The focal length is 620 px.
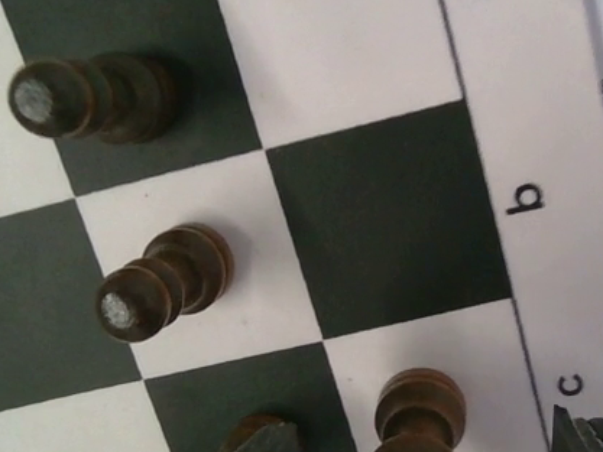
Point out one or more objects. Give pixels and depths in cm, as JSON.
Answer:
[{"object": "board", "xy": [376, 217], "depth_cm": 11.2}]

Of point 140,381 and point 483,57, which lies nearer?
point 483,57

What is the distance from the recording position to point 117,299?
0.098 m

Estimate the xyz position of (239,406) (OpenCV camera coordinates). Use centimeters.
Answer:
(-1.2, 3.5, 12.6)

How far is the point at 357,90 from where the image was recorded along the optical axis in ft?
0.355

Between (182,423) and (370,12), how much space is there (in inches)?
3.40

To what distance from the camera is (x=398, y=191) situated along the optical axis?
0.110 meters

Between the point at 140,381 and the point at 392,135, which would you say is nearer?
the point at 392,135

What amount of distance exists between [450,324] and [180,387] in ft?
0.179

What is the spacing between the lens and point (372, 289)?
0.115 metres

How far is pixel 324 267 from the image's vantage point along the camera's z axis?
0.116m

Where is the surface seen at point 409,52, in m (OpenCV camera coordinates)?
(0.019, -0.030, 0.105)

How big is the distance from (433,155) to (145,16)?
5.5 centimetres

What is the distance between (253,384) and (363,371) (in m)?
0.022

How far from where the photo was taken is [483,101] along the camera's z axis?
0.103 meters

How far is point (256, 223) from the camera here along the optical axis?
0.385 feet

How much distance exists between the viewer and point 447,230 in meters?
0.109
